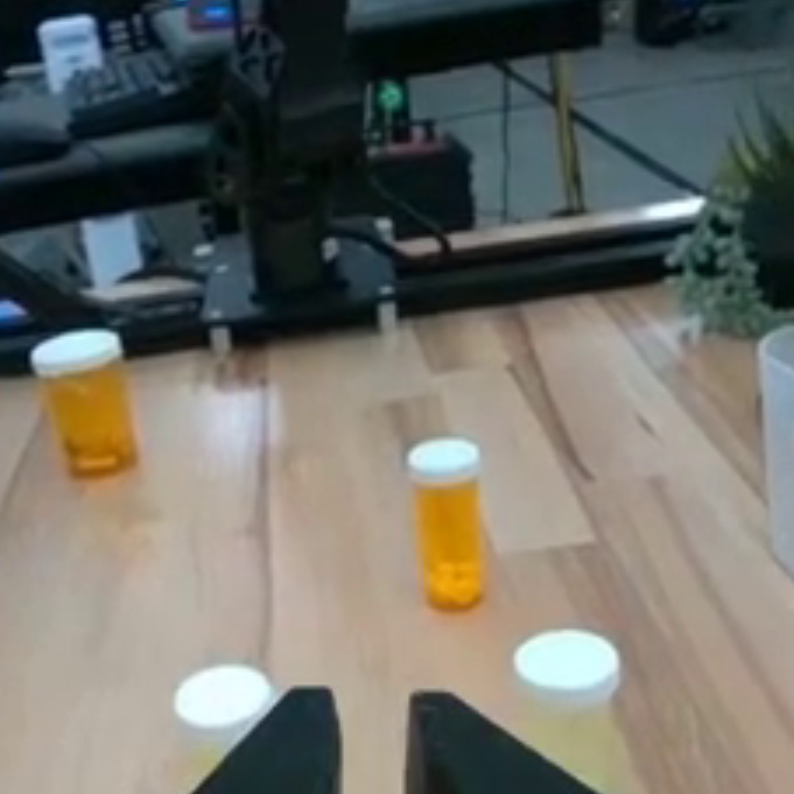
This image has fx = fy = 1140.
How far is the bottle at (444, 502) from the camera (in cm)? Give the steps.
Actual span ≈ 6.7 cm
Edge pixels: (444, 438), (444, 610)
Apparent span = 610 - 438 = 172 px
Depth = focal length × actual span / apparent span = 1140 × 6.7 / 172 = 44.4 cm
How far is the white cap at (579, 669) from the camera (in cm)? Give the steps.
Actual span ≈ 2.5 cm
Edge pixels: (515, 669), (617, 669)
Apparent span = 617 - 515 = 102 px
Depth = focal length × actual span / apparent span = 1140 × 2.5 / 102 = 27.9 cm
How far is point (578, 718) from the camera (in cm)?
28.7
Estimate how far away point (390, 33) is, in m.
0.966
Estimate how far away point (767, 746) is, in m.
0.342
